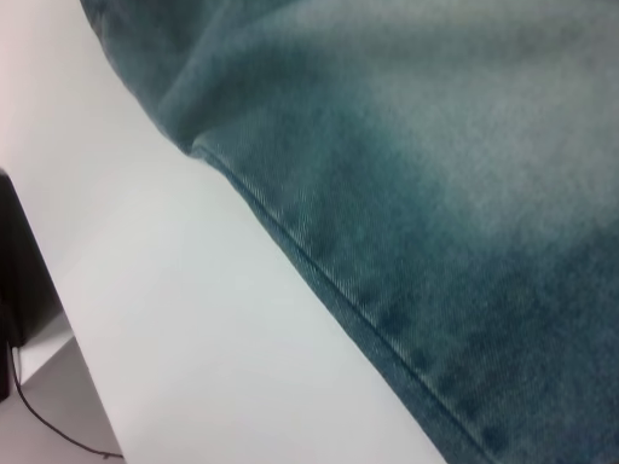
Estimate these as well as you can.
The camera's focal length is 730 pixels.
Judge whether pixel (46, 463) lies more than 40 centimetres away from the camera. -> yes
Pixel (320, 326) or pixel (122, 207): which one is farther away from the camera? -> It would be pixel (122, 207).
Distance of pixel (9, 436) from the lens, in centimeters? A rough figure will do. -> It's about 75 centimetres away.
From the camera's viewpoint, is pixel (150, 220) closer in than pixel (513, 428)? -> no
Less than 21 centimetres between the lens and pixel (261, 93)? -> no
